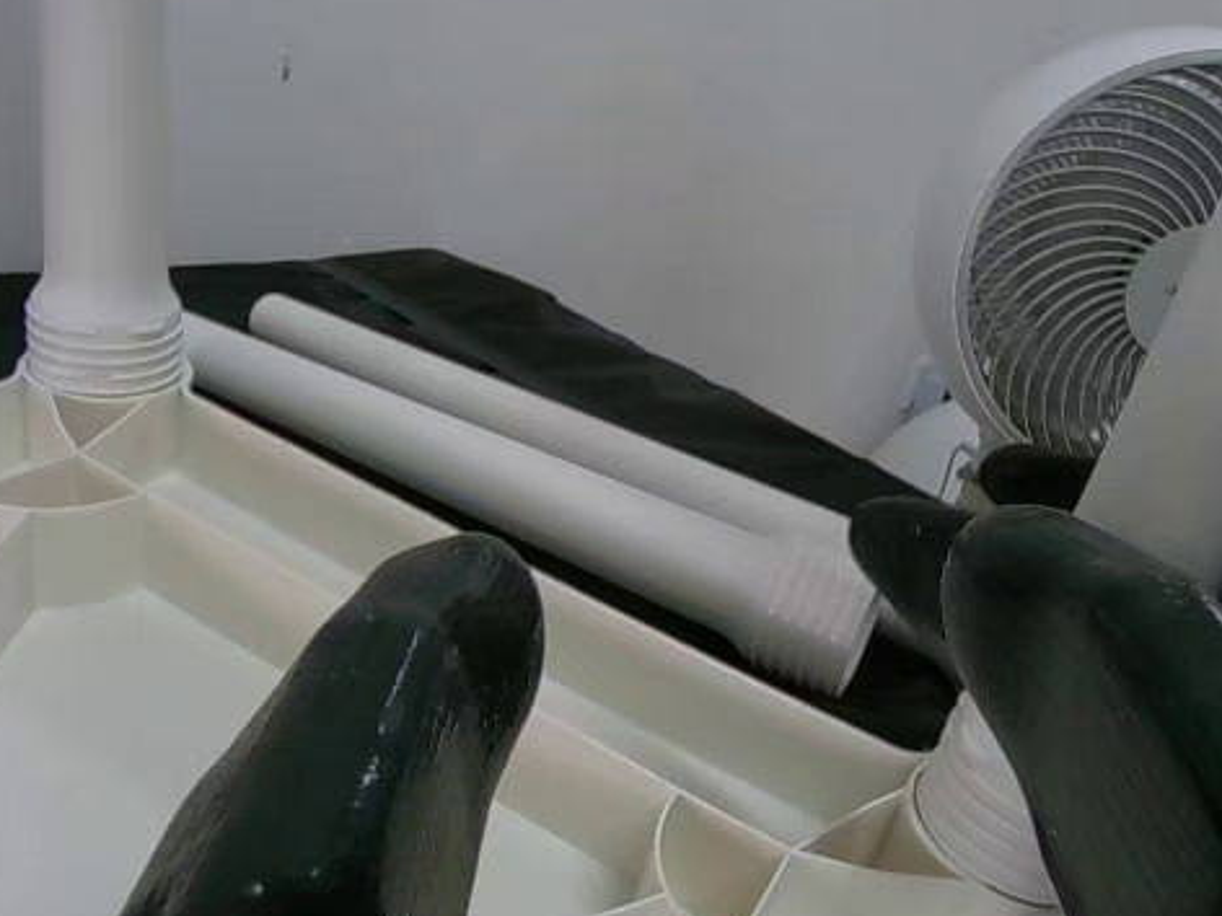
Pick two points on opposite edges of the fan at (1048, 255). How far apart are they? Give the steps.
Physical size ≈ 22.2 cm
Edge pixels: (973, 414), (1155, 30)
Size in pixels = √((1155 − 973)² + (414 − 30)²) = 425 px
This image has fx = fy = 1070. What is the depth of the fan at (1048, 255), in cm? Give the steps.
Depth = focal length × physical size ÷ size in pixels = 1070 × 22.2 ÷ 425 = 55.9 cm
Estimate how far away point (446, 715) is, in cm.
7.4
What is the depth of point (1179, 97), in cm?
49.6
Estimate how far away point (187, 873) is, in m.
0.060
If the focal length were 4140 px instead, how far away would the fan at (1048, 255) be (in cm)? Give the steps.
Depth = focal length × physical size ÷ size in pixels = 4140 × 22.2 ÷ 425 = 216.3 cm
